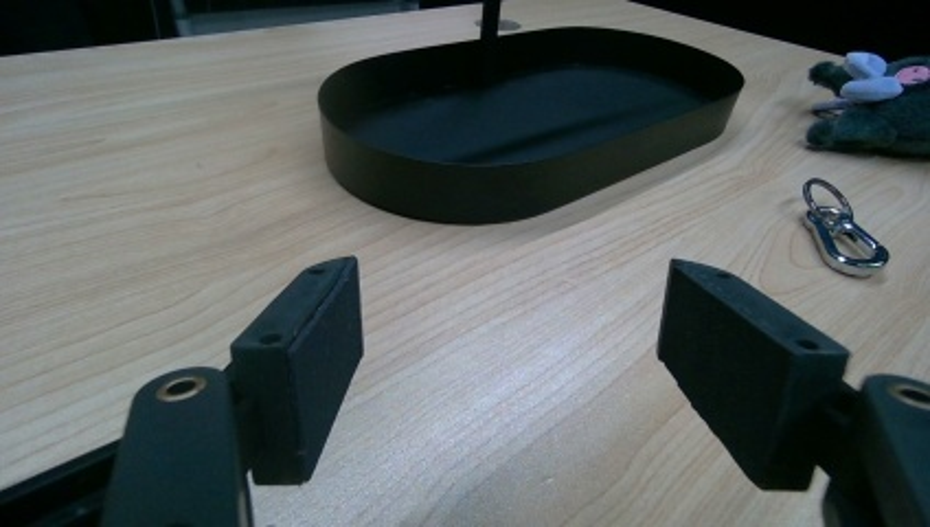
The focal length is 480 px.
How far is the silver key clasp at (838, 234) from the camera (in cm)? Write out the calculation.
Physical size: about 5.3 cm
Edge pixels: (803, 190), (872, 276)
Size in the image = sqrt((872 - 803)^2 + (276 - 190)^2) = 110 px
Depth = focal length * physical size / size in the image = 480 * 5.3 / 110 = 23.1 cm
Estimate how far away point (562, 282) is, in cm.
19.5
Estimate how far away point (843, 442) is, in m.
0.062
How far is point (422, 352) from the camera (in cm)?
16.4
